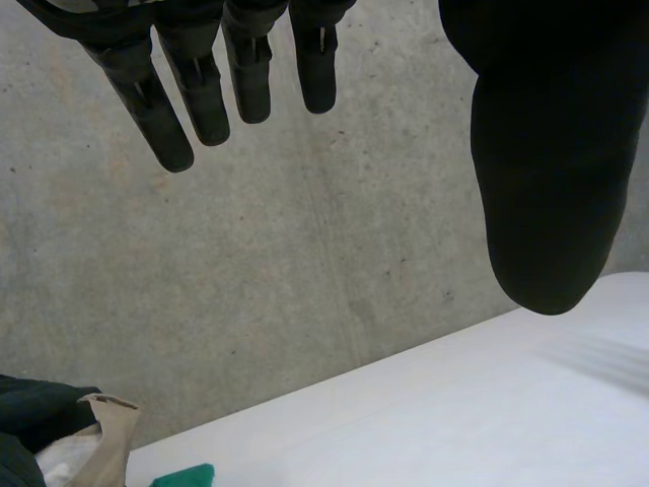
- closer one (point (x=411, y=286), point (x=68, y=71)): Point (x=68, y=71).
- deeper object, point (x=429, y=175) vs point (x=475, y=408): Point (x=429, y=175).
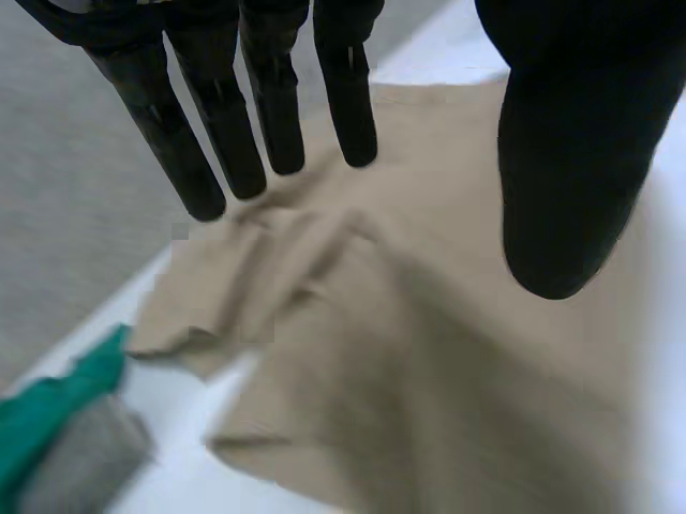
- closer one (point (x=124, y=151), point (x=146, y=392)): Point (x=146, y=392).
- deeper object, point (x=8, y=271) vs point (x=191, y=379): Point (x=8, y=271).
